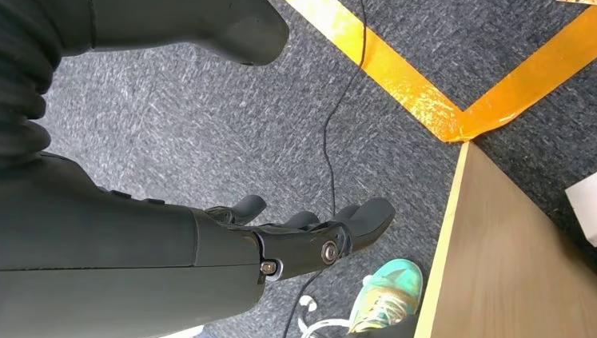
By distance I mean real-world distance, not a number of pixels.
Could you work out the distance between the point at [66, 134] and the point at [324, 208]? Estimated: 93.8 cm.
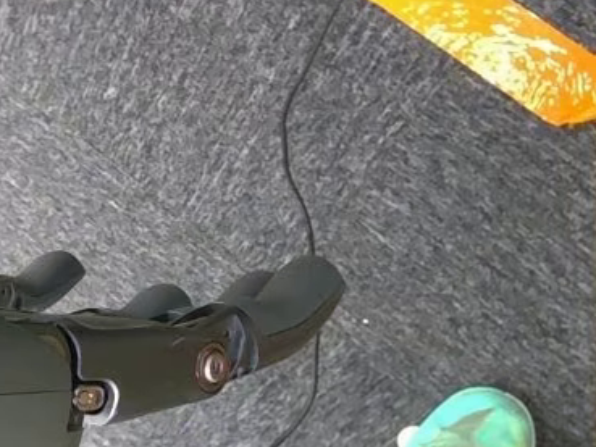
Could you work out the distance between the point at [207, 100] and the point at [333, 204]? Estimated: 16.7 cm.
